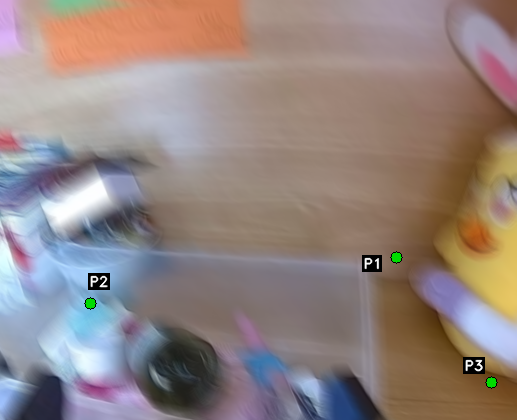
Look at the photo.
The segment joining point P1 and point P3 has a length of 6 inches.
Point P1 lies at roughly 16 inches from the camera.
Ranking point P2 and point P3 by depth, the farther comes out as point P2.
